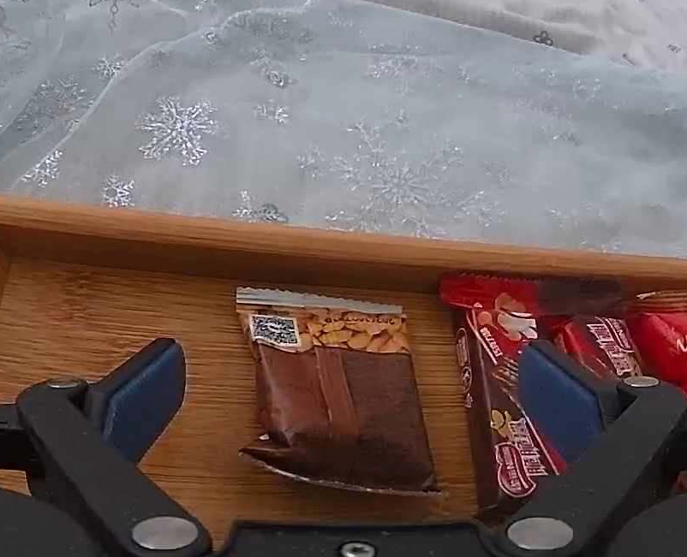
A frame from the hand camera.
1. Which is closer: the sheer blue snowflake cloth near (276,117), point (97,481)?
point (97,481)
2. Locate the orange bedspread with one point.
Not in this picture.
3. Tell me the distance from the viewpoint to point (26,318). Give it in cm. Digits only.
17.7
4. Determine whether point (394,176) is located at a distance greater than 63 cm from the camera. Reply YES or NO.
NO.
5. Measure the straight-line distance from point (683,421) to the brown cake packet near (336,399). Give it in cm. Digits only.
10.2
